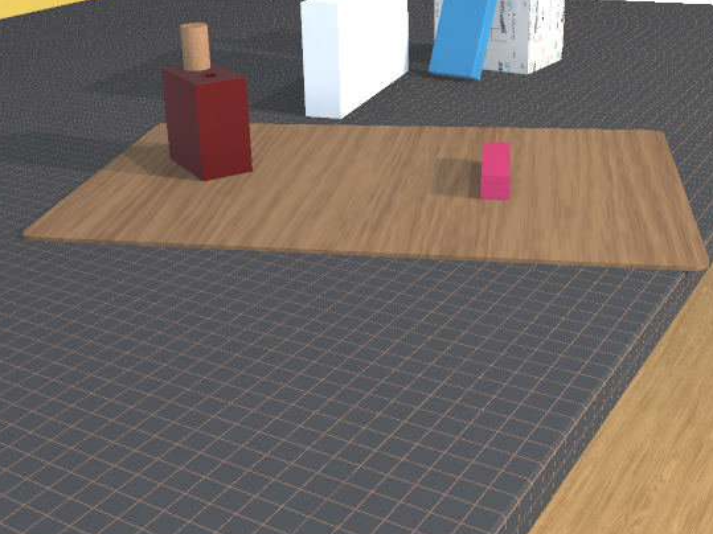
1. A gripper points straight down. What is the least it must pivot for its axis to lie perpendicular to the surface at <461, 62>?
67 degrees.
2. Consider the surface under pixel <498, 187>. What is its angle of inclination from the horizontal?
90 degrees.
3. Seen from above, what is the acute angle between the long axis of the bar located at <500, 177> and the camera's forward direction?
8 degrees.
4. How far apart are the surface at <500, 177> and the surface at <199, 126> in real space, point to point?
225 millimeters.
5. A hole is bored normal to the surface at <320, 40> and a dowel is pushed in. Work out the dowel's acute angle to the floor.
0 degrees.
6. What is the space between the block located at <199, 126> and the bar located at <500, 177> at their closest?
176 millimeters.
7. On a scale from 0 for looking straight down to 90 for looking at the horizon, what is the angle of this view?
66 degrees.
